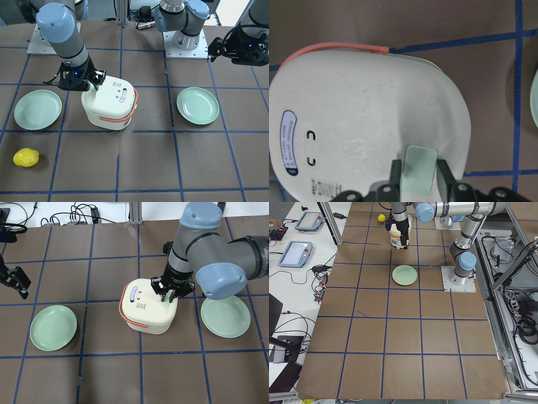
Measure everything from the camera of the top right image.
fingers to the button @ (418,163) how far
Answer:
0.8 centimetres
